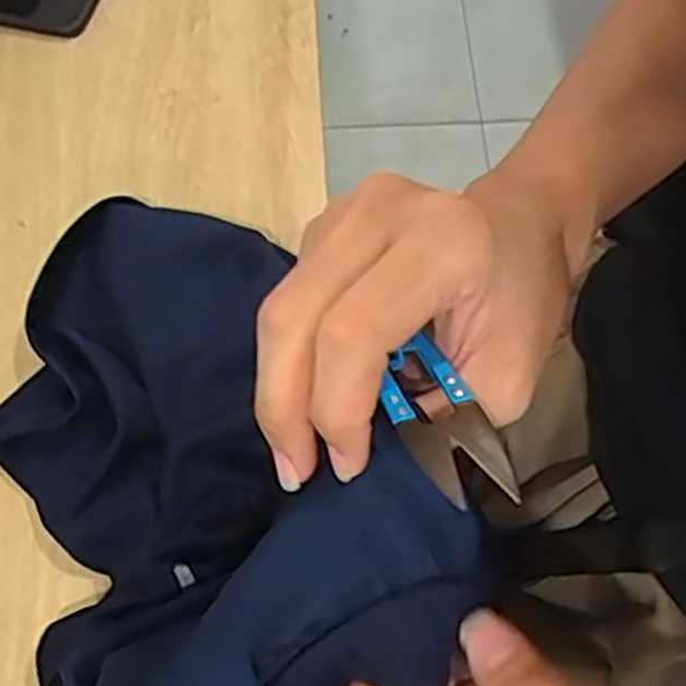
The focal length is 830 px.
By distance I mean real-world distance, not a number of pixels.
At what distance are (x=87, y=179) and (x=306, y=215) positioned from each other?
15.1cm

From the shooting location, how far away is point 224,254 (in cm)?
51.3

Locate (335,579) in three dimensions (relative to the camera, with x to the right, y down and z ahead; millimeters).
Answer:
(-2, 76, 267)

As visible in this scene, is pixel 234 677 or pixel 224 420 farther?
pixel 224 420

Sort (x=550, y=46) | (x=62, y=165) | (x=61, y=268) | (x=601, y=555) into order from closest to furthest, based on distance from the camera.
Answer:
(x=601, y=555) → (x=61, y=268) → (x=62, y=165) → (x=550, y=46)

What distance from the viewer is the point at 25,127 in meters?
0.590

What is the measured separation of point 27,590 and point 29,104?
0.341 metres

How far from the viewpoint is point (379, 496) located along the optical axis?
26.5cm

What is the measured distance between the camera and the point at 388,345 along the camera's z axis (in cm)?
23.9

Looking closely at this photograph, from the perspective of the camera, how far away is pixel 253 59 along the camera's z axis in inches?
24.31

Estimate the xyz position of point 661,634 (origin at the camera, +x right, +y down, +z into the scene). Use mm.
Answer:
(151, 139, 394)

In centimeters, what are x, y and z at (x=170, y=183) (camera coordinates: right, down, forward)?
(-11.7, -10.8, 56.6)

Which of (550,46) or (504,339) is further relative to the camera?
(550,46)

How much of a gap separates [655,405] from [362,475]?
20.5 centimetres

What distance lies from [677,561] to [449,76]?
4.970 ft

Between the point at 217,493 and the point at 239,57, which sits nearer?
the point at 217,493

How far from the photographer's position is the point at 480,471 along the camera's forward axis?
0.241 meters

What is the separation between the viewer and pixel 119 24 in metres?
0.632

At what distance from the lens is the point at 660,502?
15.77 inches

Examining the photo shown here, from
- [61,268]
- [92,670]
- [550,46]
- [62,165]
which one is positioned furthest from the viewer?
[550,46]

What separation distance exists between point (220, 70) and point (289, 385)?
1.408 feet

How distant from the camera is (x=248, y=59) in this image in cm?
61.7
